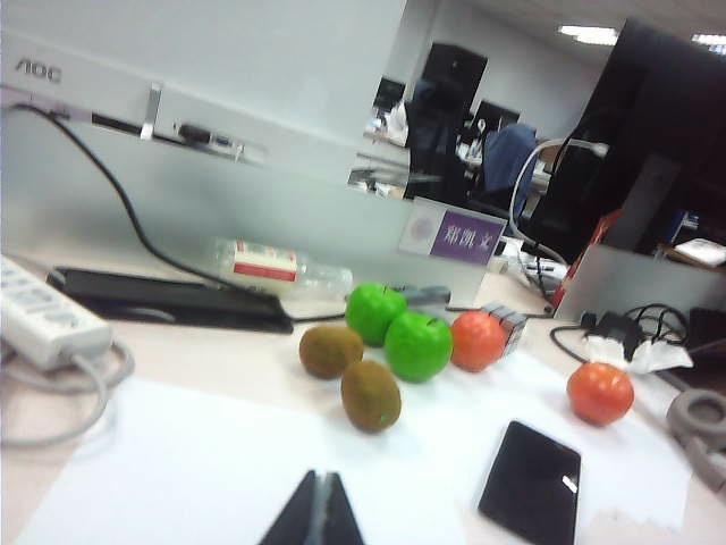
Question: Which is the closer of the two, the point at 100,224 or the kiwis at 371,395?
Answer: kiwis at 371,395

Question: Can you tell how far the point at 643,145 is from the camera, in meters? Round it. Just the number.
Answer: 1.07

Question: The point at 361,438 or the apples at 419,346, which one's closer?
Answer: point at 361,438

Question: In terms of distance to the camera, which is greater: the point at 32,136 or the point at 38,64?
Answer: point at 38,64

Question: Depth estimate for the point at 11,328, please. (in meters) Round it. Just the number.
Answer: 0.42

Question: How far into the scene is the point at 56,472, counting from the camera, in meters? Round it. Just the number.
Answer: 0.35

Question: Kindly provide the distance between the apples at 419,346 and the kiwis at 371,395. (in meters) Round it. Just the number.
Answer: 0.12

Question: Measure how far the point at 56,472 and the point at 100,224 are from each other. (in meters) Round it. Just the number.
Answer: 0.37

